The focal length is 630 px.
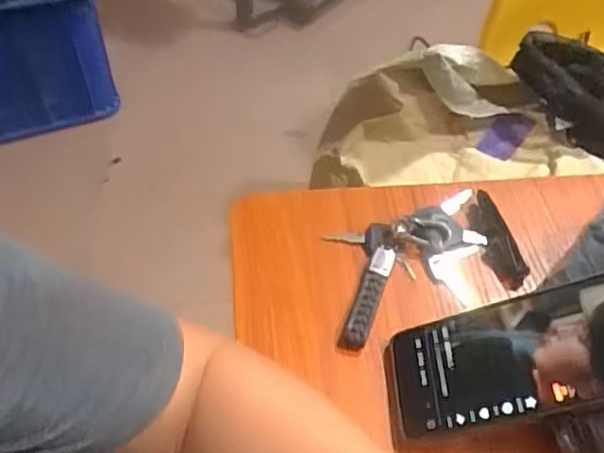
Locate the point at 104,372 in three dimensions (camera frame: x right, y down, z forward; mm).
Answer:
(-86, 64, 280)

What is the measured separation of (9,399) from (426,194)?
37.0 centimetres

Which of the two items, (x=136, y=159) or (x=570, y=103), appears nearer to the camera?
(x=570, y=103)

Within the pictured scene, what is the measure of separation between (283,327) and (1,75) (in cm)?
102.4

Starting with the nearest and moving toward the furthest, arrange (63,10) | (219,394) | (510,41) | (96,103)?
1. (219,394)
2. (510,41)
3. (63,10)
4. (96,103)

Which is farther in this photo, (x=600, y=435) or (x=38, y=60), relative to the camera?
(x=38, y=60)

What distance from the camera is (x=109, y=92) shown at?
1.460m

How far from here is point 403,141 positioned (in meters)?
0.922

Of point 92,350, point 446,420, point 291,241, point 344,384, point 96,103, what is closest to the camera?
point 92,350

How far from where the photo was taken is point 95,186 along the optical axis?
1.326 m

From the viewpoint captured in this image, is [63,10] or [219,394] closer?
[219,394]

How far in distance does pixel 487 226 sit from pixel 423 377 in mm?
145

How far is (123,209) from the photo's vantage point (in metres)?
1.321

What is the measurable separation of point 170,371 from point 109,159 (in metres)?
1.091

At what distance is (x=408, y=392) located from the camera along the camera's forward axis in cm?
39.9

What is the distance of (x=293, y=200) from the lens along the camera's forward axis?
19.76 inches

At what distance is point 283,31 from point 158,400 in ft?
4.733

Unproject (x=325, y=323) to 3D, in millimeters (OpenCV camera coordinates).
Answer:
(16, 68, 443)

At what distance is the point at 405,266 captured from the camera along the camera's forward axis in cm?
47.1

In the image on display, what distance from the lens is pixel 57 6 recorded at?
1185 millimetres

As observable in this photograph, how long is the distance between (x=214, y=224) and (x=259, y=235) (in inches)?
32.12

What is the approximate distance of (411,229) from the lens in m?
0.475

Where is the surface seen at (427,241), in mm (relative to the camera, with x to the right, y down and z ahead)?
(95, 11, 477)
